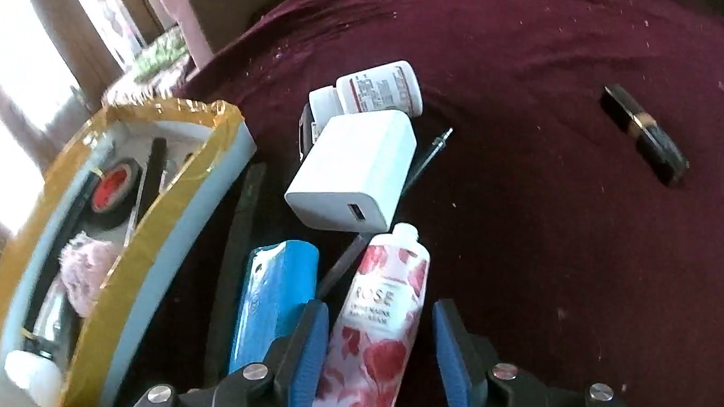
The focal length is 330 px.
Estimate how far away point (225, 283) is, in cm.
13.5
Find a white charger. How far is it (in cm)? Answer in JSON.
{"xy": [348, 185], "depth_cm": 13.1}
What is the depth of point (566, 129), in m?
0.16
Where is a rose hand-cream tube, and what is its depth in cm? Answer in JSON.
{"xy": [375, 327], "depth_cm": 11.3}
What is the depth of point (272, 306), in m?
0.12
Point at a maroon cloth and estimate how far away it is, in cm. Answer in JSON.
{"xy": [571, 226], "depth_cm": 13.3}
